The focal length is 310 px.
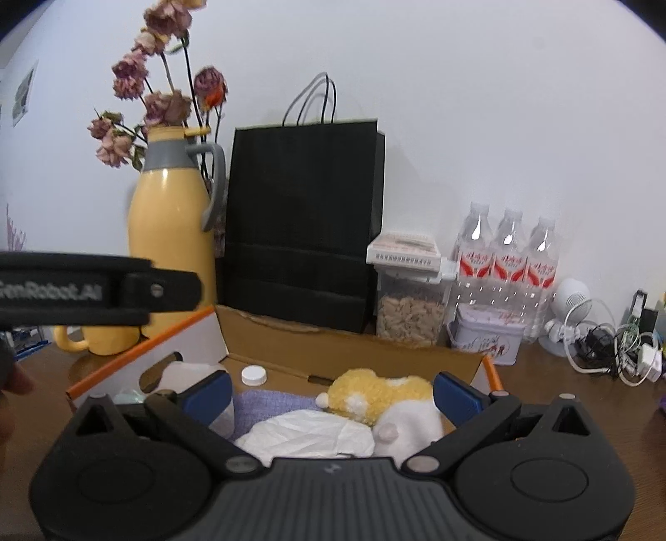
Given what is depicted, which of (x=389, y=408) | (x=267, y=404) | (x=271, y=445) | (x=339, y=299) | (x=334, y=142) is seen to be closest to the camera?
(x=271, y=445)

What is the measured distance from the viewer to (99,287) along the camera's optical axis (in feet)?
0.259

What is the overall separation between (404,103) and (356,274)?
322mm

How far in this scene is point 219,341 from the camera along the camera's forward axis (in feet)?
1.243

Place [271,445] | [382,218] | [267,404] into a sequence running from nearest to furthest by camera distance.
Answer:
[271,445], [267,404], [382,218]

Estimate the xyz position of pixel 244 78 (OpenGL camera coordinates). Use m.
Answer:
(-0.189, 0.470, -0.513)

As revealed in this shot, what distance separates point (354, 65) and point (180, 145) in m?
0.349

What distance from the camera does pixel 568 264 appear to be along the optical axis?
1.488 ft

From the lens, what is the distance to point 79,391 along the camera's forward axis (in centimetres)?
18.4

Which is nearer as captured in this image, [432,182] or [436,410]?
[436,410]

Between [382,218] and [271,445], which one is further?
[382,218]

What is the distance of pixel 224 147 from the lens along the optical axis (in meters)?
0.572

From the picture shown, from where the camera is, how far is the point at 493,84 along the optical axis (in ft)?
1.300

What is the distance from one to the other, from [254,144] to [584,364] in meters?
0.683

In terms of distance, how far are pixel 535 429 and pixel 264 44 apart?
733 mm

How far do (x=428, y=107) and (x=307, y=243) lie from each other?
32.6cm

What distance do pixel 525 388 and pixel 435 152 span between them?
1.329 feet

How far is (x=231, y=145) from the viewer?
1.862 ft

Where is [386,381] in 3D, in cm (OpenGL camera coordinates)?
(4.8, -7.4, -27.2)

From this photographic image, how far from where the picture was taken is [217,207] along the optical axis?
15.52 inches

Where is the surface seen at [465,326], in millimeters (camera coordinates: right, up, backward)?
(190, -37, -417)

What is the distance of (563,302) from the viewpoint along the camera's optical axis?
42.4cm
